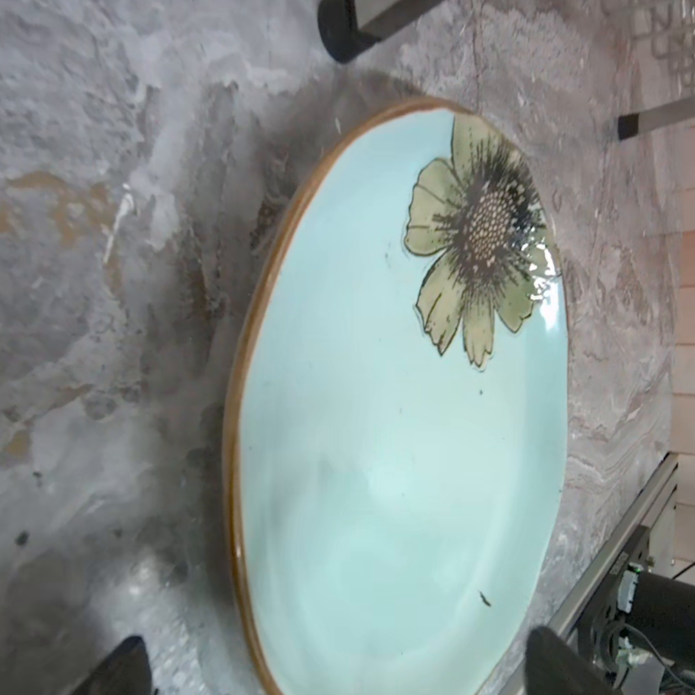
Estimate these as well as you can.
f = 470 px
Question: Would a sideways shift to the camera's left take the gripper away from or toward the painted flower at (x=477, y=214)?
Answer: Away from.

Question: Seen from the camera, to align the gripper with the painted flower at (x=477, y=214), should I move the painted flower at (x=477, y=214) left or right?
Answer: Left.

